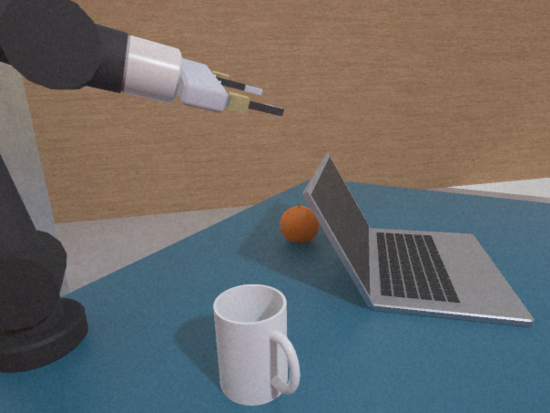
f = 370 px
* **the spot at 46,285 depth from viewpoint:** 43.8 centimeters
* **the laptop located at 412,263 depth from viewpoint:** 67.2 centimeters
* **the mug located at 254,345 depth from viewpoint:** 37.0 centimeters
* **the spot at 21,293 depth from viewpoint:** 42.9 centimeters
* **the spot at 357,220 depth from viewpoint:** 74.8 centimeters
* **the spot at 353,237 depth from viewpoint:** 64.4 centimeters
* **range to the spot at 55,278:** 44.0 centimeters
